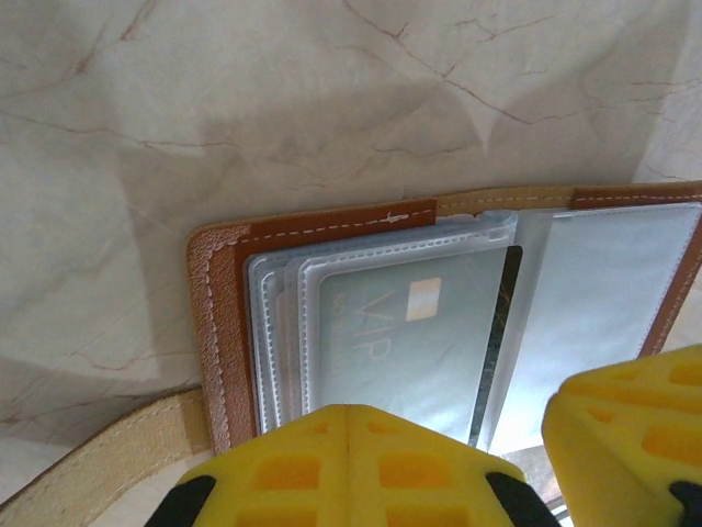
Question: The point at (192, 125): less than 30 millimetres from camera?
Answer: no

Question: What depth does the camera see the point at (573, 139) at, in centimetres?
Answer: 11.8

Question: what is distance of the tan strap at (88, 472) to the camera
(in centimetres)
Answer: 8.8

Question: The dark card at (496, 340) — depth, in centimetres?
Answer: 12.5

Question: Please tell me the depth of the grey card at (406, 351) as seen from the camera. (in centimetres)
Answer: 10.9

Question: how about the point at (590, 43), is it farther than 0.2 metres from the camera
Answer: no

